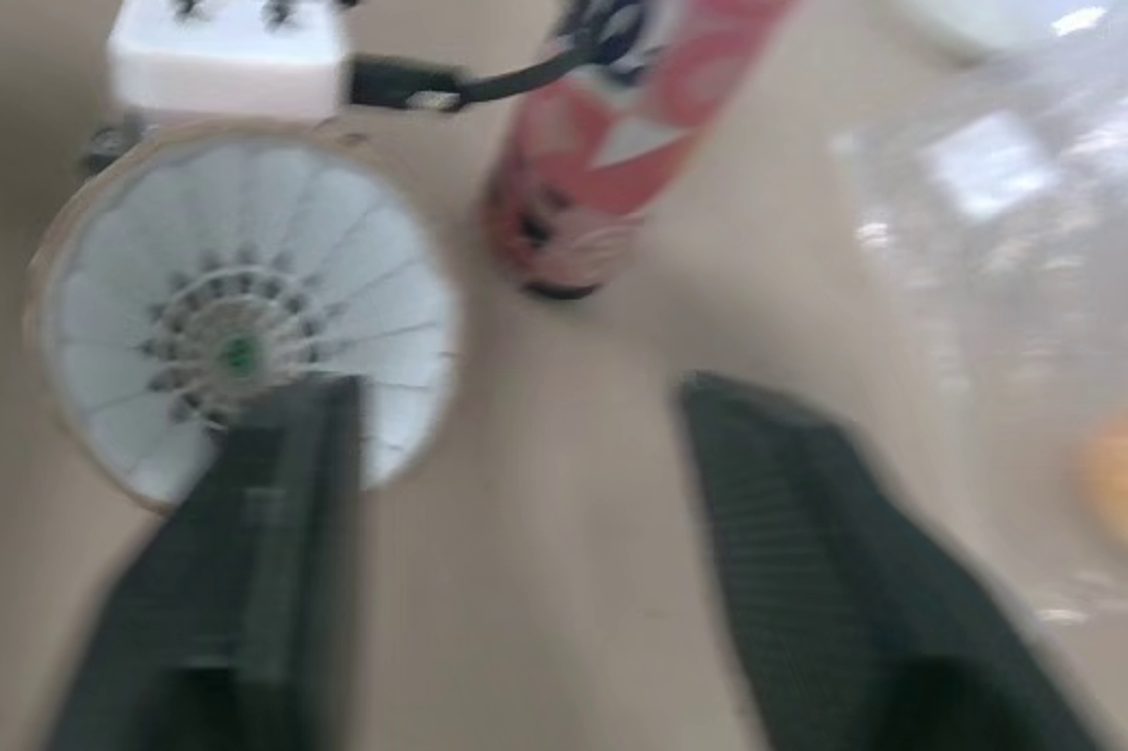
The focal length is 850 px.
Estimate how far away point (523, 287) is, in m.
0.338
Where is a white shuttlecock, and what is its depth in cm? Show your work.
Position in the image: (241, 261)
Opposite edges: (31, 334), (454, 289)
Apparent size = √((454 − 31)² + (334 − 289)²) = 425 px
Physical size ≈ 7.0 cm
Depth = focal length × physical size ÷ apparent size = 850 × 7.0 ÷ 425 = 14.0 cm
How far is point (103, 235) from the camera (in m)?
0.140
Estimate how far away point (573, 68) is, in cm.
26.3
